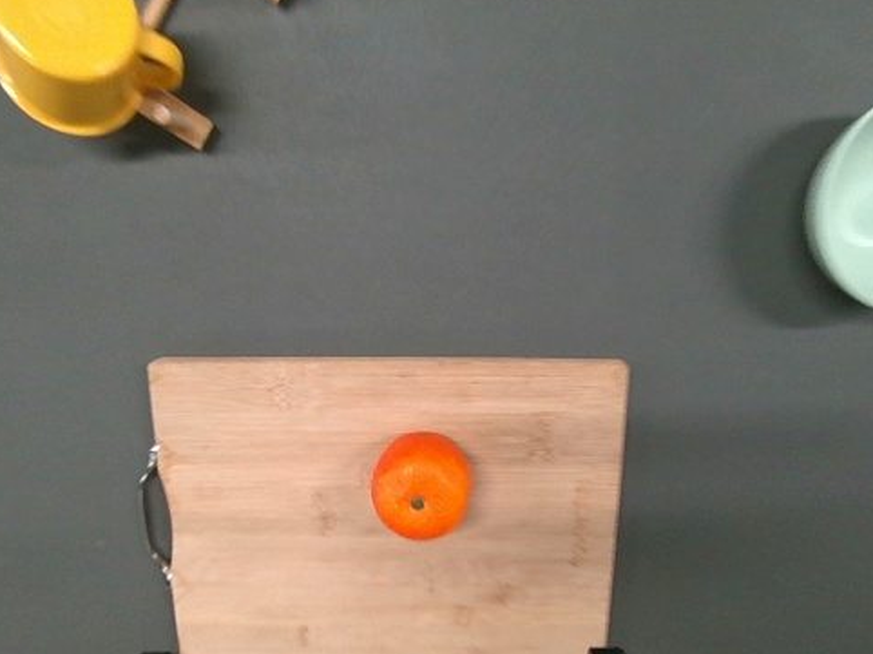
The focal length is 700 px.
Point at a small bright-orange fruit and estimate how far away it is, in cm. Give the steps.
Location: (424, 486)
Endpoints: (421, 432), (421, 540)
Size in pixels = 540 - 432 = 108 px
Actual size: about 7.3 cm
Distance from the camera = focal length * actual size / size in pixels = 700 * 7.3 / 108 = 47.3 cm
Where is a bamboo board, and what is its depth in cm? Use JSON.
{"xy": [261, 531], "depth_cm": 51.7}
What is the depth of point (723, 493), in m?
0.518
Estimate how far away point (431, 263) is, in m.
0.476
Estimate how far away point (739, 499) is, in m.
0.519
